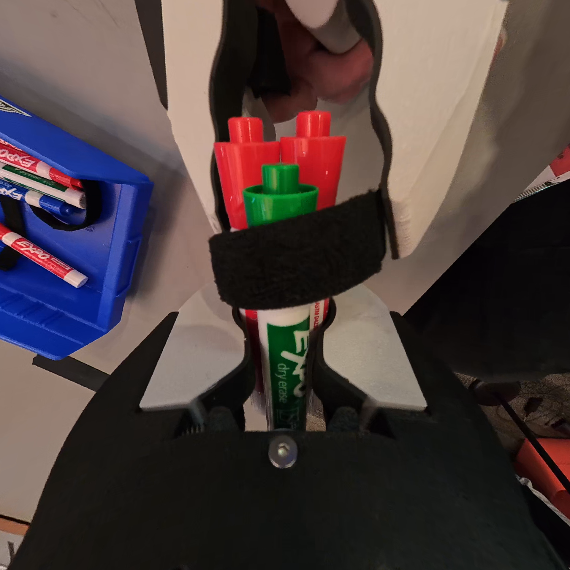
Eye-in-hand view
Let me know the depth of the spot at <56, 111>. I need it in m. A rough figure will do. Roughly 0.24 metres from the viewpoint.
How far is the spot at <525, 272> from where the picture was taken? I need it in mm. It's about 317 millimetres away.
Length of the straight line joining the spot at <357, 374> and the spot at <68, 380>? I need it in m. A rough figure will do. 0.68 metres or so.
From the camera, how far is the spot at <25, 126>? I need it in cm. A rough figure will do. Around 19 centimetres.
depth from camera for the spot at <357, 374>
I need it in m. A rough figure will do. Roughly 0.07 metres from the viewpoint.
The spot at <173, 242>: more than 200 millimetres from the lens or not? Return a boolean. True
